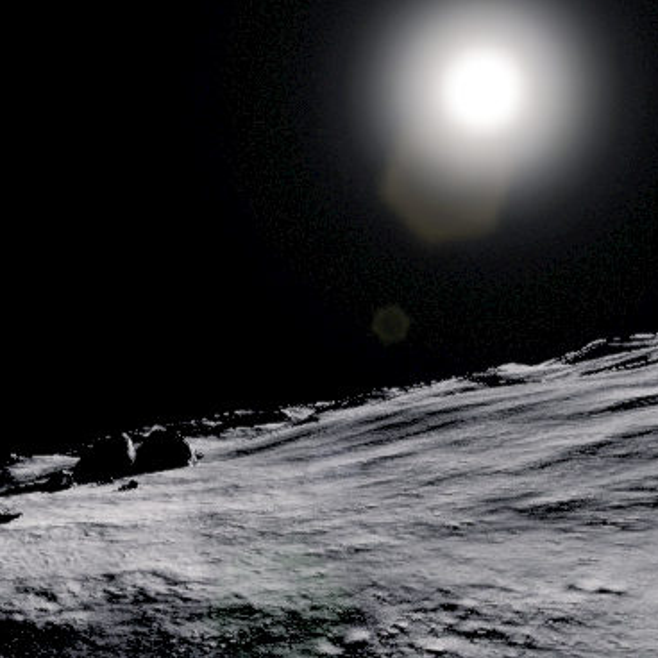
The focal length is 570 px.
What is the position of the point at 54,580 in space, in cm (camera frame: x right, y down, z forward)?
(-1538, 1446, 3208)

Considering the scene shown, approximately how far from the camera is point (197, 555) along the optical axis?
3504 cm

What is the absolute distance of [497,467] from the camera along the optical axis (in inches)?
1810

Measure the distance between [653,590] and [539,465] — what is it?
988 inches

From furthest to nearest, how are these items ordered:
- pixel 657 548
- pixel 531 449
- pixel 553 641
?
pixel 531 449 → pixel 657 548 → pixel 553 641

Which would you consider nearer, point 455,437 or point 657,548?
point 657,548

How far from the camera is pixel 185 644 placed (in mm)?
22747

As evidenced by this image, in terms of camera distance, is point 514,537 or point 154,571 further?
point 154,571

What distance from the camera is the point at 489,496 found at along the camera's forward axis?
36.9 meters

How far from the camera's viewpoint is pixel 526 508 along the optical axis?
1267 inches

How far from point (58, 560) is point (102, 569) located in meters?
4.00

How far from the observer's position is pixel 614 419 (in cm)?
5635

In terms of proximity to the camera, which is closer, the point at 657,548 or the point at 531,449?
the point at 657,548

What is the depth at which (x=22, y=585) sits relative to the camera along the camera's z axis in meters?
31.6

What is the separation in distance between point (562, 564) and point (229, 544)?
859 inches

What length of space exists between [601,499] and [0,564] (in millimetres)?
36246

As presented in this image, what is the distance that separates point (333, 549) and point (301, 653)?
38.6 feet

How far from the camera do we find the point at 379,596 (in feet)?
77.8

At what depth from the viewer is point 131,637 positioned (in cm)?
2418

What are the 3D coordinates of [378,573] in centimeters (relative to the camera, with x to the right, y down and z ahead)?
(245, 1202, 2651)

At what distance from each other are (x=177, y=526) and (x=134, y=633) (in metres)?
20.0

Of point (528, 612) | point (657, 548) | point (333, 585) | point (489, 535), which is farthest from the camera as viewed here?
point (489, 535)

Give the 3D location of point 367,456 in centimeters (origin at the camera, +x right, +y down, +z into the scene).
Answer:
(539, 1771, 7502)
